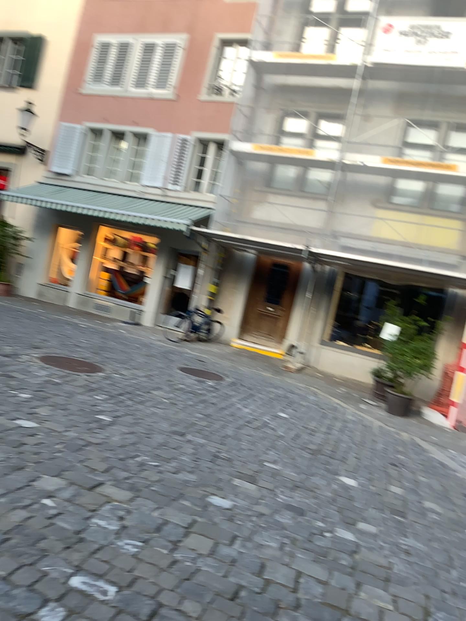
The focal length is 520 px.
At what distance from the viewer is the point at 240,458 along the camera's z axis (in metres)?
4.19

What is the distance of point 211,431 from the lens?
188 inches

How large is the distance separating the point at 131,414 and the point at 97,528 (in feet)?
7.11

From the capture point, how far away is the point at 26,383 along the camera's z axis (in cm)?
478

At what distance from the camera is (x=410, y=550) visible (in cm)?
318

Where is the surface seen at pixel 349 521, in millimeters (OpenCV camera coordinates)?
(773, 1436, 3393)

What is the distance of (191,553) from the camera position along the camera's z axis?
8.15ft

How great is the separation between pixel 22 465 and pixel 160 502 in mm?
826

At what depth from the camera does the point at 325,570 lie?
2662mm

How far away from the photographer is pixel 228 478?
12.0ft

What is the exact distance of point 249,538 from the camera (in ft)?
9.16

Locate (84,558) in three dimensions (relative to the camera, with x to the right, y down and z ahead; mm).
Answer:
(-638, 1102, 2232)

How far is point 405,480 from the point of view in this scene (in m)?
4.76

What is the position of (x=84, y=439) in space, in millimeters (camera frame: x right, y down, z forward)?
(-1050, 965, 3670)
